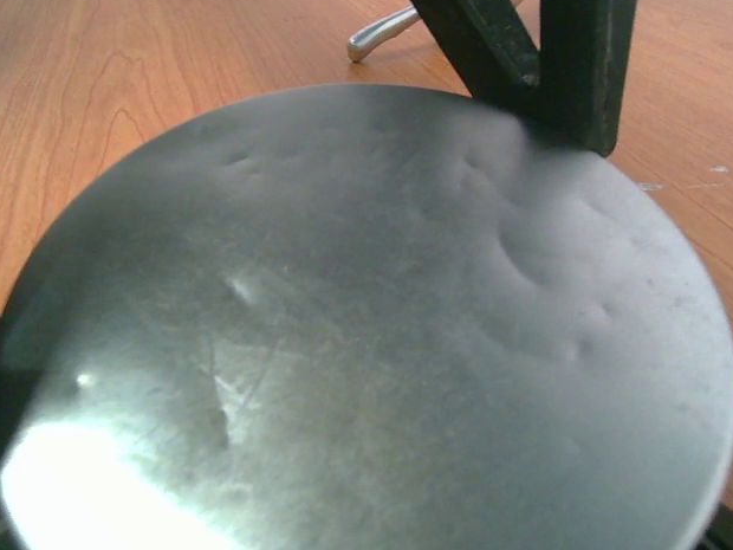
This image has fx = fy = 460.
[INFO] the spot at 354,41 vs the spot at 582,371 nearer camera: the spot at 582,371
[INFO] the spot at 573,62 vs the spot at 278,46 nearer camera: the spot at 573,62
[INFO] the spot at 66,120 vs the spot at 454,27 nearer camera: the spot at 454,27
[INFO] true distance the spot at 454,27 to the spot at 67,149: 0.194 meters
